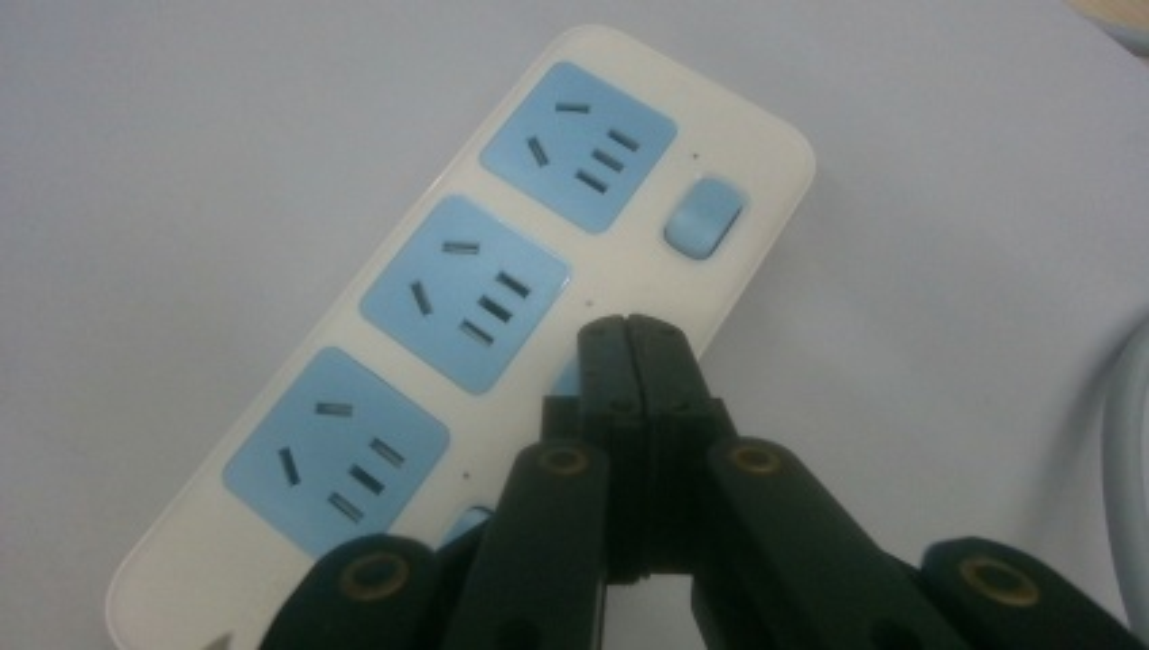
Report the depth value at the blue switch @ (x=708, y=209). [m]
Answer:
The blue switch @ (x=708, y=209) has a depth from the camera of 0.122 meters.
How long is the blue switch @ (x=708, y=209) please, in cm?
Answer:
The length of the blue switch @ (x=708, y=209) is about 1.8 centimeters.
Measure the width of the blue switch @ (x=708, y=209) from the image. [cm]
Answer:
Measured across, the blue switch @ (x=708, y=209) comes to 1.1 centimeters.
